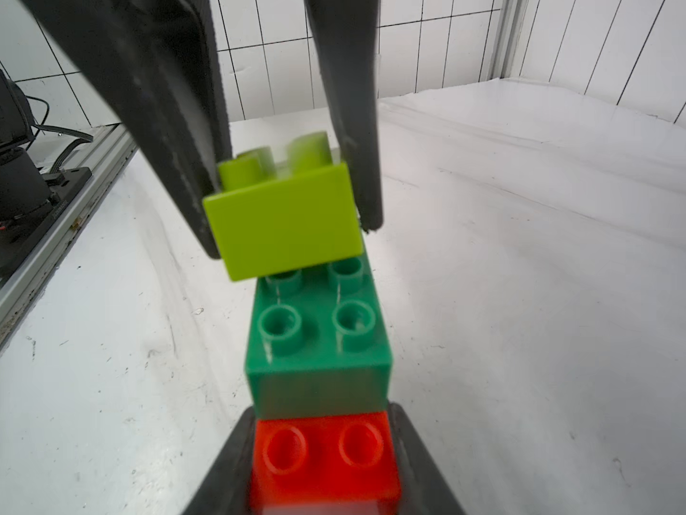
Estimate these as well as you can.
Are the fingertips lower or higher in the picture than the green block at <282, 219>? lower
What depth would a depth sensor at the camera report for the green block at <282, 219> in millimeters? 74 millimetres
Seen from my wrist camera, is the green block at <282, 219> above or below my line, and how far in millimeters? 59 millimetres up
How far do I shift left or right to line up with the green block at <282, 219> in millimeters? 10 millimetres to the left
